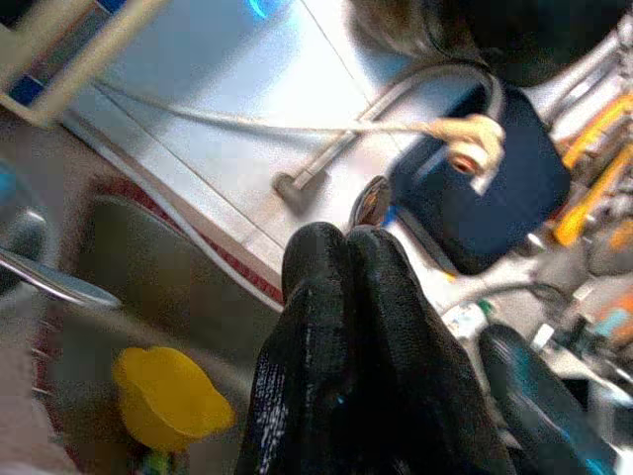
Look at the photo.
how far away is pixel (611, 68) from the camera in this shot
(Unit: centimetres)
68.2 cm
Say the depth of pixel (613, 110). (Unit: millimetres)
718 mm
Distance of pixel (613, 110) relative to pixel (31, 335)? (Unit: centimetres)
90.1 cm
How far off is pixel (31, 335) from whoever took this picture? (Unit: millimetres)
190 mm
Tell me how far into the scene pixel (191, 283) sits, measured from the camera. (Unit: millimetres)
489 mm
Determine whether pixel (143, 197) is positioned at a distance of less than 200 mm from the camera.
No
